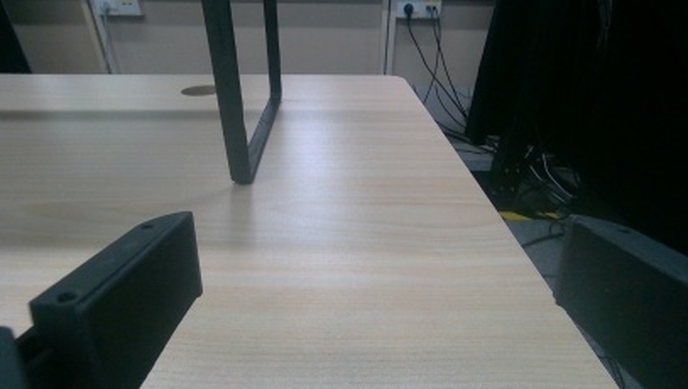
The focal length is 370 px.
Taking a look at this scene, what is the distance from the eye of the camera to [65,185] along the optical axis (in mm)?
242

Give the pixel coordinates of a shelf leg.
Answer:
(235, 97)

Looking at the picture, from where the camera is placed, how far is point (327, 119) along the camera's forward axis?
37.1 cm

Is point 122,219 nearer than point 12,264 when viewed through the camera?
No

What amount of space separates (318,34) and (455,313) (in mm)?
1512

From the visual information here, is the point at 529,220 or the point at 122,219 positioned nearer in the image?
the point at 122,219

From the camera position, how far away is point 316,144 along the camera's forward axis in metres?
0.31

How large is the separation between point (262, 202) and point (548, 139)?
136.2 centimetres

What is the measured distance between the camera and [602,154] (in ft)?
3.70

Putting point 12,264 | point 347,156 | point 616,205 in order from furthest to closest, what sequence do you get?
point 616,205 > point 347,156 > point 12,264

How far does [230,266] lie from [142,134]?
208mm

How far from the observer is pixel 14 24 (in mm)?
1476

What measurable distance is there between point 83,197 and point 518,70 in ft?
4.38

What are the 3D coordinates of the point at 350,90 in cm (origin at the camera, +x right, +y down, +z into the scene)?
(0.8, -13.0, 46.3)

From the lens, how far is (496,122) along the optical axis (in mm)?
1360

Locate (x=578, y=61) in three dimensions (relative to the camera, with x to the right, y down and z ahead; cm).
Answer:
(72.3, -40.9, 113.8)

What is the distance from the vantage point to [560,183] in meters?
1.39

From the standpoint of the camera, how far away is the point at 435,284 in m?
0.17
